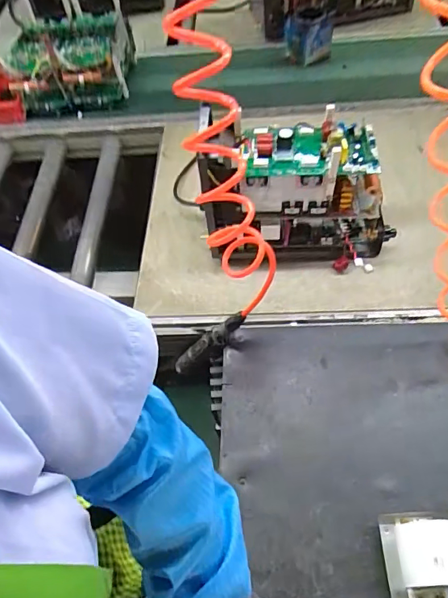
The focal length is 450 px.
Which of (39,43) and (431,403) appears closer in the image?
(431,403)

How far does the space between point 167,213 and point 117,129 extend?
0.380 metres

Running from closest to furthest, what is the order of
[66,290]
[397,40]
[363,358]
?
[66,290]
[363,358]
[397,40]

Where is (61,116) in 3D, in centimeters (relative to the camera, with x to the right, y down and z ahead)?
(-44.3, -48.1, 136.0)

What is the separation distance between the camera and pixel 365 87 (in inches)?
49.11

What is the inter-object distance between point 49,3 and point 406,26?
1152 mm

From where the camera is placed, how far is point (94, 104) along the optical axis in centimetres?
131.7

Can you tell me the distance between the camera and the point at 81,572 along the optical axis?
21.8 cm

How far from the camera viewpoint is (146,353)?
1.095 ft

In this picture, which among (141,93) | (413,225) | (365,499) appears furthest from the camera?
(141,93)

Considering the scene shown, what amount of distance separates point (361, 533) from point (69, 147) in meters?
1.210

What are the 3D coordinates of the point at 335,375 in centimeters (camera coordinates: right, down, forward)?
(18.9, 13.4, 73.3)

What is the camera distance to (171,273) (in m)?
0.946

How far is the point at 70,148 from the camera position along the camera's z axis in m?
1.327

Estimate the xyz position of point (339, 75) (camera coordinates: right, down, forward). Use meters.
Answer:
(0.313, -0.572, 1.290)

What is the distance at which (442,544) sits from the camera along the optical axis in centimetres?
46.6

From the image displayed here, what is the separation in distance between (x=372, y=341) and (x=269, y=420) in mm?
239

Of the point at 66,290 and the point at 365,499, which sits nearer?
the point at 66,290

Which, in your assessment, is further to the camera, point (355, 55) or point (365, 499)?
point (355, 55)

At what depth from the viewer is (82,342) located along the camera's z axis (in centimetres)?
28.3

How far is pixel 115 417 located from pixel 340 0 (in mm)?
1540

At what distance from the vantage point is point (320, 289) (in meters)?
0.862

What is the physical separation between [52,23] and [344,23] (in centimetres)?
82.4
